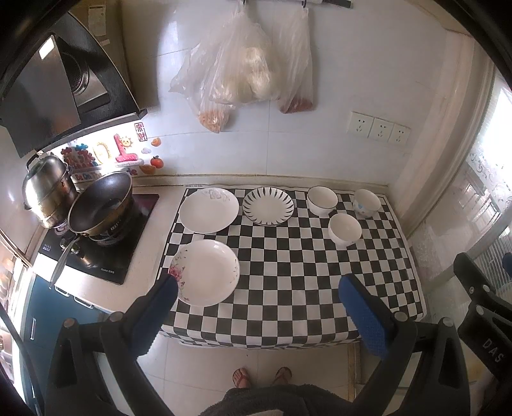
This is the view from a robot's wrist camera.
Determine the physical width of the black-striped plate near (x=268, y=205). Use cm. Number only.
16.3

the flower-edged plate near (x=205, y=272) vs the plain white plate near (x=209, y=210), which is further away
plain white plate

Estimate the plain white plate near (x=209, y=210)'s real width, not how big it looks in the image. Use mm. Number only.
189

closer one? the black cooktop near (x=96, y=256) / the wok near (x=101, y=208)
black cooktop

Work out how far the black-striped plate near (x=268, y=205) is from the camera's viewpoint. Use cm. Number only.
62.4

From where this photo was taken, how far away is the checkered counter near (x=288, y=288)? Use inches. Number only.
17.8

